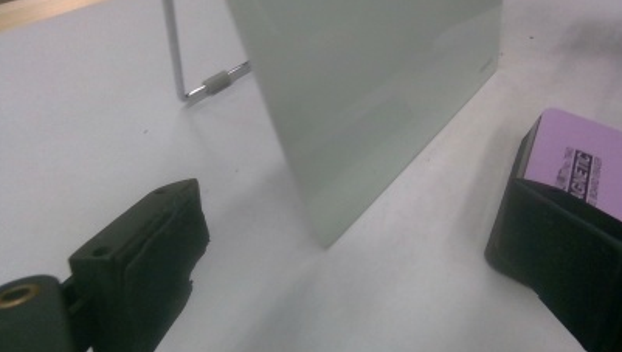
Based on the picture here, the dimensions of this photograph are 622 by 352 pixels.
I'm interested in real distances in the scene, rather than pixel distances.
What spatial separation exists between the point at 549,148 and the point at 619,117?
11.5cm

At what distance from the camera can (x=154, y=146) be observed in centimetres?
21.2

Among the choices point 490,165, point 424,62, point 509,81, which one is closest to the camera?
point 424,62

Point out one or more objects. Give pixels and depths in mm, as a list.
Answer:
- whiteboard (362,86): 151 mm
- eraser (591,162): 177 mm

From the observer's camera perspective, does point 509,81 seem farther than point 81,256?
Yes

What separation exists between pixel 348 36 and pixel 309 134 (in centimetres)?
4.3

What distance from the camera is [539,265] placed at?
7.8cm

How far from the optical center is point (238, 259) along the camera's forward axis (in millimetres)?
170

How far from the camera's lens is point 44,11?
0.328 meters

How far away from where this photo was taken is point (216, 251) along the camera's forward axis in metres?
0.172

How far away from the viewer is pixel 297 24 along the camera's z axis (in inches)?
4.55

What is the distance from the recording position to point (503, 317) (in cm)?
15.6

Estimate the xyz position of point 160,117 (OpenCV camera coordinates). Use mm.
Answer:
(-101, -40, 227)

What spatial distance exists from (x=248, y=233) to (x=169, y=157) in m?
0.074

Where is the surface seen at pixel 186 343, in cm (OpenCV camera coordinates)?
(-5.4, 7.2, 14.7)

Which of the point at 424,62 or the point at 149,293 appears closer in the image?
the point at 149,293

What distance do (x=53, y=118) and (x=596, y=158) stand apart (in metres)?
0.329

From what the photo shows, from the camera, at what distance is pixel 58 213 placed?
183 mm
